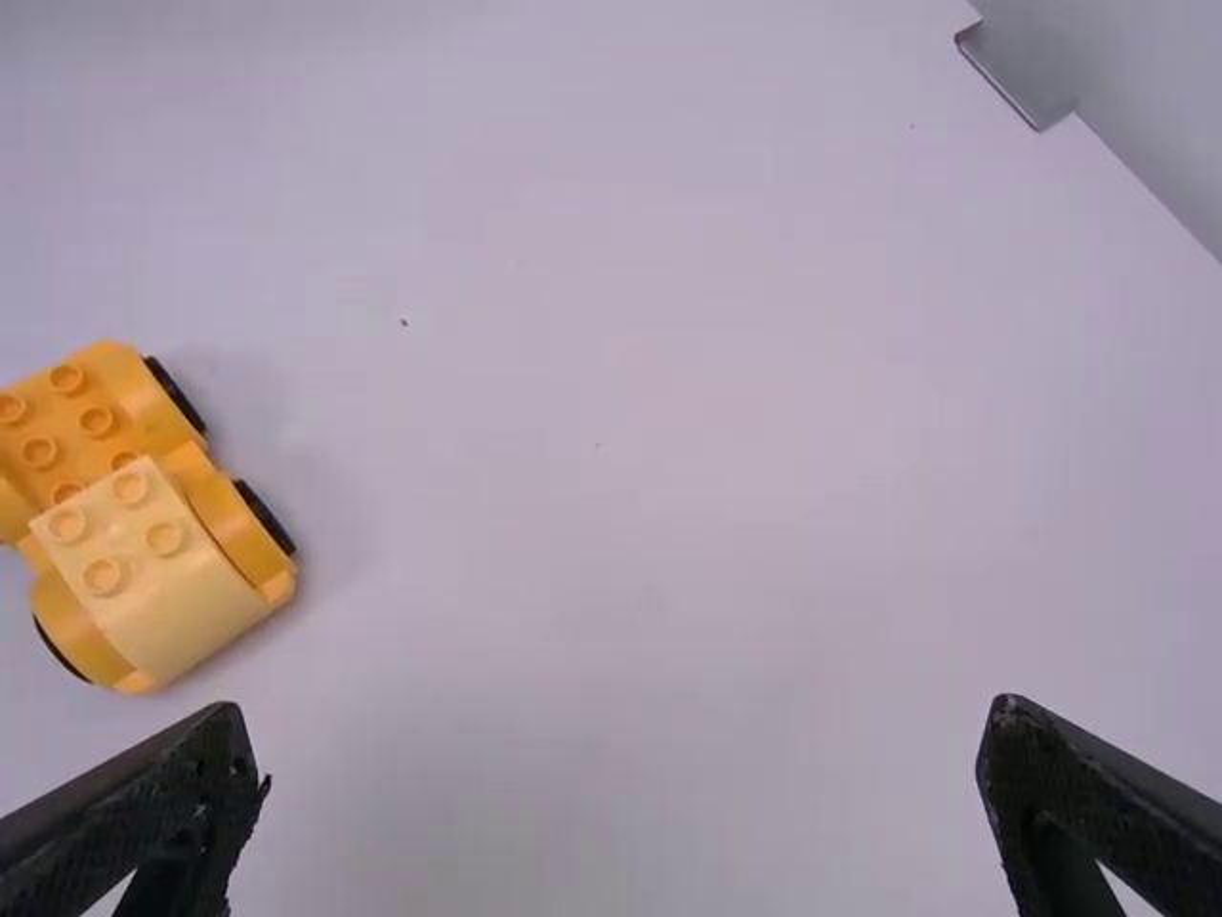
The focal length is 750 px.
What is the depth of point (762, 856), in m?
0.23
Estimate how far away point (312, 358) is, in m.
0.25
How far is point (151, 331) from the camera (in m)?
0.24
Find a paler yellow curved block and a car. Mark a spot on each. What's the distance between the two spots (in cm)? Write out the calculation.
Paler yellow curved block: pixel (163, 575), depth ≈ 18.6 cm
Car: pixel (115, 469), depth ≈ 20.6 cm
Offset across the image ≈ 3.7 cm
Depth offset = 20.6 − 18.6 = 2.0 cm
Straight-line distance = √(offset across the image² + depth offset²) = √(3.7² + 2.0²) = 4.2 cm
